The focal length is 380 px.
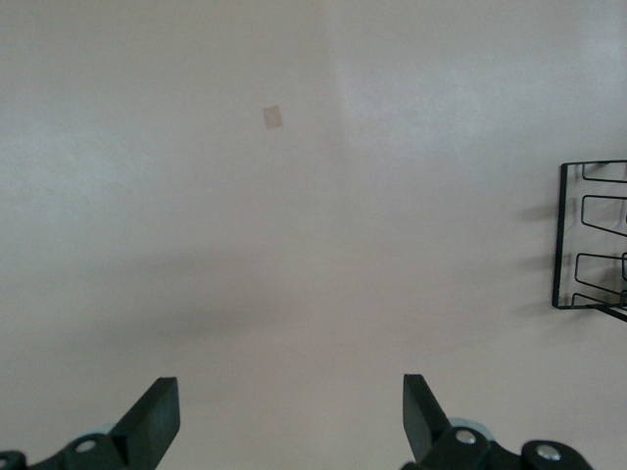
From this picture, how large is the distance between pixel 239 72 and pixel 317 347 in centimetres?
42.5

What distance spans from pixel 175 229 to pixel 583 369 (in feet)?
2.258

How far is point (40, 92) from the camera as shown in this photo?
53.1 cm

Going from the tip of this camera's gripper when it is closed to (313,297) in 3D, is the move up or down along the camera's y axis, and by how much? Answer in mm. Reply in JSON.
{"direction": "down", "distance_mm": 27}

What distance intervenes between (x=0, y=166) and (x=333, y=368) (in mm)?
580

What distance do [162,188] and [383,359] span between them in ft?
1.413

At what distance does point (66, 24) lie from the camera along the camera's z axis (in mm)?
518

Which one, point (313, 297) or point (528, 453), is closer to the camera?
point (528, 453)

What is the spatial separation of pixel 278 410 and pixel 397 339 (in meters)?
0.225

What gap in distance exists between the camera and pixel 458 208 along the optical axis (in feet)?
1.871

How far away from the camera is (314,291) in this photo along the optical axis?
0.586 metres

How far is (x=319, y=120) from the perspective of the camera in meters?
0.546

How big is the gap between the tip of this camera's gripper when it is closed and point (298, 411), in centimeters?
50.4

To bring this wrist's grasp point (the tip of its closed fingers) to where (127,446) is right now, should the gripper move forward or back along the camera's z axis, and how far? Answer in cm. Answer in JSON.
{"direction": "back", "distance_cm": 5.2}

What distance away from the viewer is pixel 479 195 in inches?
22.36

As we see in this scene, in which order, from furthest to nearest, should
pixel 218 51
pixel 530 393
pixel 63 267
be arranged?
pixel 530 393
pixel 63 267
pixel 218 51

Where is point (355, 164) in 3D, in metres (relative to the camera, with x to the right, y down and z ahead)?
(0.056, -0.110, 0.556)

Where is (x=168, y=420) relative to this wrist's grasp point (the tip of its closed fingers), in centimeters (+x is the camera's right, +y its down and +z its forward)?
(-4.5, 0.5, -2.4)

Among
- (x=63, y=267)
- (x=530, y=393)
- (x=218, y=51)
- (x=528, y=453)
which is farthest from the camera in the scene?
(x=530, y=393)

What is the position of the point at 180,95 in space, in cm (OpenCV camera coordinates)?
(-19.3, -20.4, 53.5)

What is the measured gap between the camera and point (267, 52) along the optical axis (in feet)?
1.736

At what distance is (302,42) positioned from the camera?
1.733ft

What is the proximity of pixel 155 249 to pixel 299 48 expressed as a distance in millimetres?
359

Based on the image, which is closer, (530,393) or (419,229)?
(419,229)

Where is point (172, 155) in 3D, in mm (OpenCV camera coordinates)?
(-208, -122, 548)

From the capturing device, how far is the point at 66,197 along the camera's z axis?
555 mm
